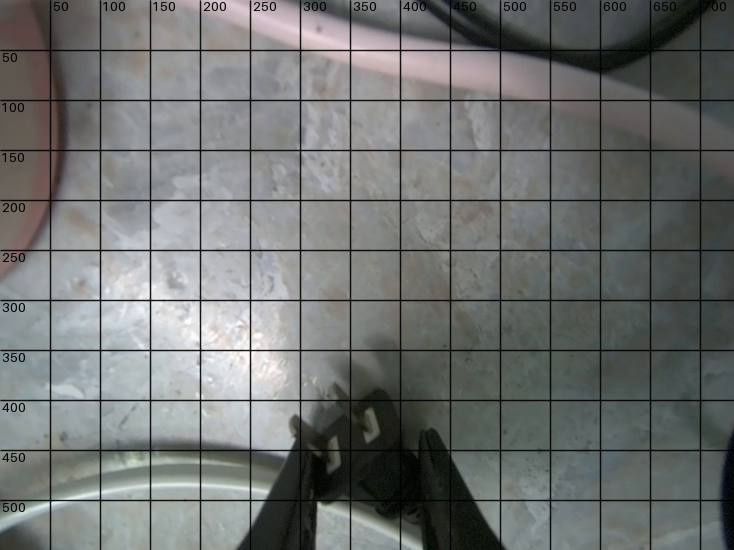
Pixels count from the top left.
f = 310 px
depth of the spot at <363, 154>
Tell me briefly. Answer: Looks like 7.9 cm.
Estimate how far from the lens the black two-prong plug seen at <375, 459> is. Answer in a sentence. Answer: I'd estimate 7.9 cm.
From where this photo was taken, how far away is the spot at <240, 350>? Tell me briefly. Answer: Somewhere near 9.2 cm.
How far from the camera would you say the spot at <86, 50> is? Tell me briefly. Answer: Close to 7.1 cm.
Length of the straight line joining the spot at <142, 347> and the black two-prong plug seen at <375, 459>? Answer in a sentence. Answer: It's about 7.3 cm.
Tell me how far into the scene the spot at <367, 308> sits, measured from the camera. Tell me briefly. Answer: Roughly 9.0 cm.
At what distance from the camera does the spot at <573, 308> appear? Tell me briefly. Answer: Maybe 9.2 cm.
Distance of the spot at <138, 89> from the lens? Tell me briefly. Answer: Maybe 7.4 cm.
